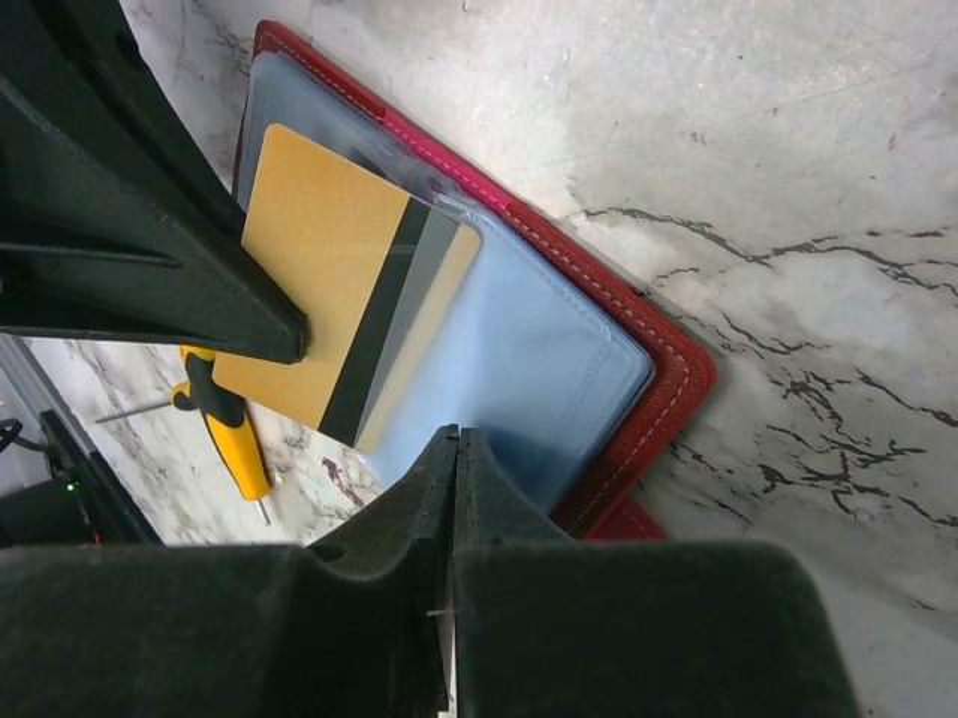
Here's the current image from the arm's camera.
**Question:** If this photo were printed as a transparency, would the red card holder at (x=683, y=380) appear on the right or left when viewed face-up?
**Answer:** right

**Question:** Which vertical edge of the picture, right or left, is nearest to the wallet at (x=653, y=380)?
**Answer:** right

**Question:** Suppose a robot drags the wallet at (x=653, y=380) a little to the right. Relative to the image, is that away from the centre or toward the centre?
**Answer:** away from the centre

